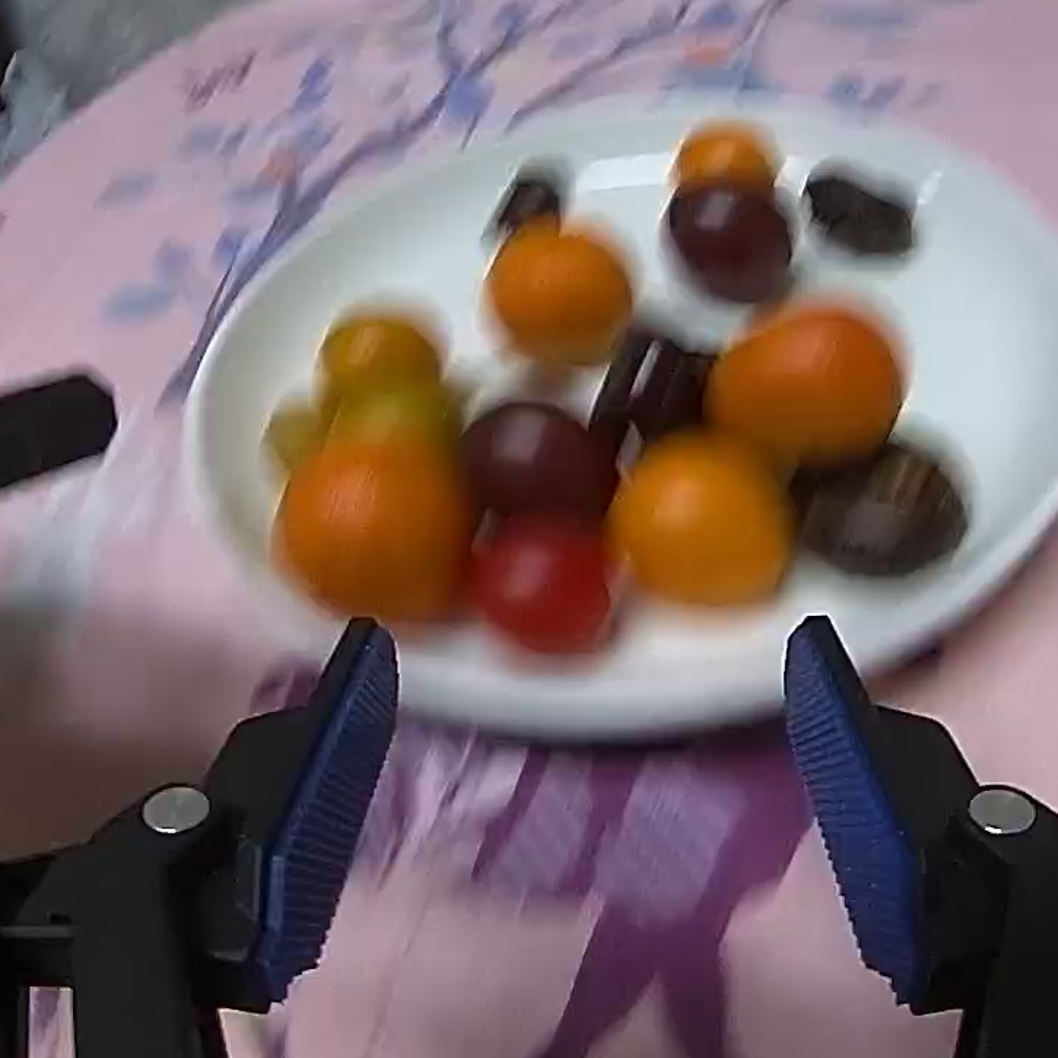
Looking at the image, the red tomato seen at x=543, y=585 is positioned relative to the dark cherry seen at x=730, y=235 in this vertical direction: down.
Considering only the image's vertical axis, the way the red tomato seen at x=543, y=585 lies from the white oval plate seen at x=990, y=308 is down.
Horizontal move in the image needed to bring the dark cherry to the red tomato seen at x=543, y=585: left.
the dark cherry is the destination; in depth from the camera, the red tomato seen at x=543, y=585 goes farther
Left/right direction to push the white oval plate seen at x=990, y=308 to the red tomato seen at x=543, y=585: left.
